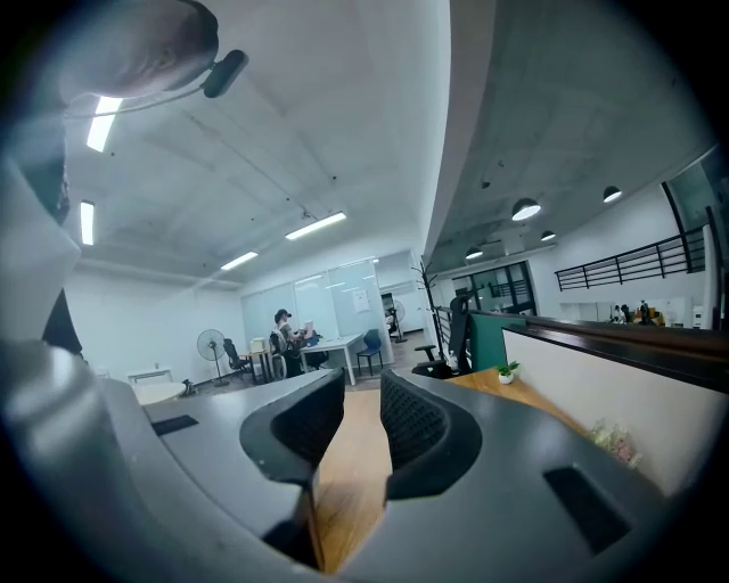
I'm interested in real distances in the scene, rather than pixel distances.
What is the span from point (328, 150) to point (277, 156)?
866 millimetres

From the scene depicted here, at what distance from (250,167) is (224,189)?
2.516ft

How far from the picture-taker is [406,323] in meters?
6.708

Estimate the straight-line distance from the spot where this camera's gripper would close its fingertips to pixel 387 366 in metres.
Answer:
3.800

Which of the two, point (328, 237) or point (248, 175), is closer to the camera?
point (248, 175)

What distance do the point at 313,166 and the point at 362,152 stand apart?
3.024 feet

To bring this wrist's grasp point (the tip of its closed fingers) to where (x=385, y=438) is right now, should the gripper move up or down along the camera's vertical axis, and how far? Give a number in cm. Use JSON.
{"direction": "down", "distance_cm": 47.9}

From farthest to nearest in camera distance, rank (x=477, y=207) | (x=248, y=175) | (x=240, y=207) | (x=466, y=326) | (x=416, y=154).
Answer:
(x=477, y=207), (x=240, y=207), (x=248, y=175), (x=416, y=154), (x=466, y=326)

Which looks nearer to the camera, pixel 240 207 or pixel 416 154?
pixel 416 154

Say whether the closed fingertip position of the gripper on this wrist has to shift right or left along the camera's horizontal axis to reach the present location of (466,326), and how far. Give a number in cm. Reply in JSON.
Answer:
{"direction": "right", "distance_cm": 88.9}

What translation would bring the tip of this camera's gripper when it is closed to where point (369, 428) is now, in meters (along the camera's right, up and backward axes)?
(0.028, -0.499, -0.457)

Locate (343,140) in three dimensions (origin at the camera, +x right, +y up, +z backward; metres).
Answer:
(-0.337, 2.394, -2.284)

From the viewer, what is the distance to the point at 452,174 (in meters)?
1.235

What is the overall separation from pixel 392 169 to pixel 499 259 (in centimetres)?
520.4

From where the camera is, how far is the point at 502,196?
3.373m

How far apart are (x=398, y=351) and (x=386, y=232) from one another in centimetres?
321.4

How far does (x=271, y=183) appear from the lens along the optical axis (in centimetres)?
280.5

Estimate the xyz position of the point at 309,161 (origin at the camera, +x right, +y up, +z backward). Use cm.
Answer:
(-96.6, 223.1, -255.2)

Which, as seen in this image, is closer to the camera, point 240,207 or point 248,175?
point 248,175

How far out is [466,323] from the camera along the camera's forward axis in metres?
1.344

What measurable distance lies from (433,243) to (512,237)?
13.690ft

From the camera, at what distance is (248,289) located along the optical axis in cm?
504.2

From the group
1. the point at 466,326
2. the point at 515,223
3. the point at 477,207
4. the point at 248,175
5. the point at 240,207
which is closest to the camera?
the point at 466,326

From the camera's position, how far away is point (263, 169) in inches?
95.43

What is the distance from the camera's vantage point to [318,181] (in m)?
3.071

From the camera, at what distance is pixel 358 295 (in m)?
4.029

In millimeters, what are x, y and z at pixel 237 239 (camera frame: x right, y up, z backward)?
(-3609, 1375, -4168)
